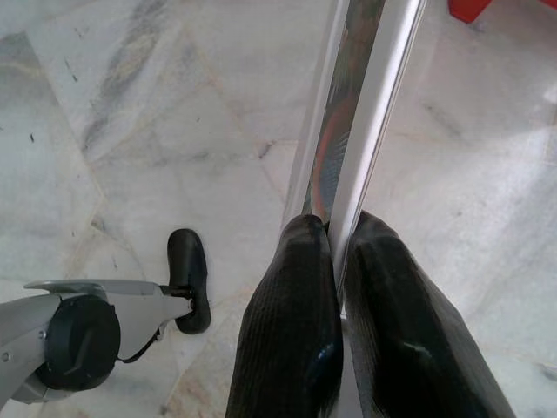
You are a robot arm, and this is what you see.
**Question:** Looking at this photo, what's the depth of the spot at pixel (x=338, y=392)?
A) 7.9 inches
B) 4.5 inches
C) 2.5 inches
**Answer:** C)

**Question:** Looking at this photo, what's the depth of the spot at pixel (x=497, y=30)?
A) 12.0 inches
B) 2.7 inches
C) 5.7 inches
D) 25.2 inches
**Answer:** D)

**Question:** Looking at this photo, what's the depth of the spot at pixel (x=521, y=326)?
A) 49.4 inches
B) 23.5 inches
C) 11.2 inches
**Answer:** B)

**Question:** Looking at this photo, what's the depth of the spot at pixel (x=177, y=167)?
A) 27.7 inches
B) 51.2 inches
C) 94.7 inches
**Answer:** A)

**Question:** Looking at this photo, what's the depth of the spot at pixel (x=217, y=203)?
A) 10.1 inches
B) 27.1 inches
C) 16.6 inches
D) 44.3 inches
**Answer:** B)

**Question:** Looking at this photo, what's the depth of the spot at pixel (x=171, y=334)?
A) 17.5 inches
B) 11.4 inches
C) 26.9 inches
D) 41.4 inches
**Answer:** C)

